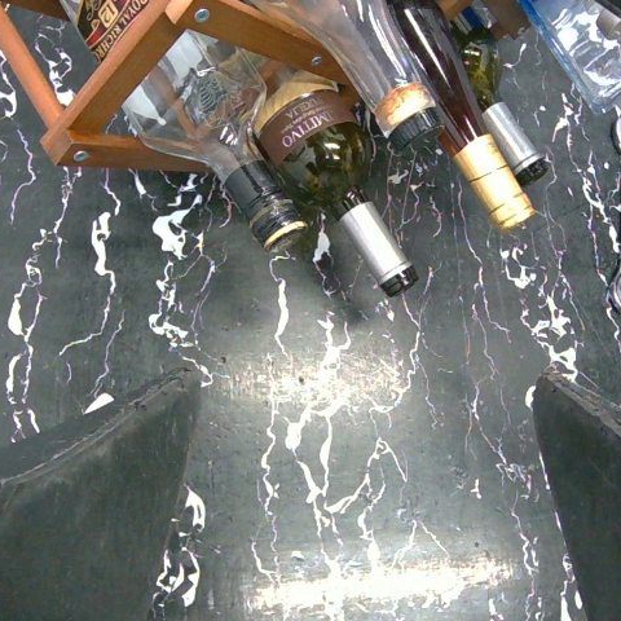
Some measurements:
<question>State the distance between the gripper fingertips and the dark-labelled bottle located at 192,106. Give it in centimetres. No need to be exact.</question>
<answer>24 cm</answer>
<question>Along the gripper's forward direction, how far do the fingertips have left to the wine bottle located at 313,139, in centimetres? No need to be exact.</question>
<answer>27 cm</answer>
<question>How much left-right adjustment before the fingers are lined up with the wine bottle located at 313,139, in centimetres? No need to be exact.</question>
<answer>4 cm left</answer>
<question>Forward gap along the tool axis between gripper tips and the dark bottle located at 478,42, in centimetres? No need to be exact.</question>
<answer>38 cm</answer>
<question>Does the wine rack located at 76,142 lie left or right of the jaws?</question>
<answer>Left</answer>
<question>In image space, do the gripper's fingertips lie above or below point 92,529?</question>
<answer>Above</answer>
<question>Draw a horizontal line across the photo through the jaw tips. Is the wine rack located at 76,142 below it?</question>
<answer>No</answer>
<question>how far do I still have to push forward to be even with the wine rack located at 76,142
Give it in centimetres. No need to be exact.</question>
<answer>17 cm</answer>
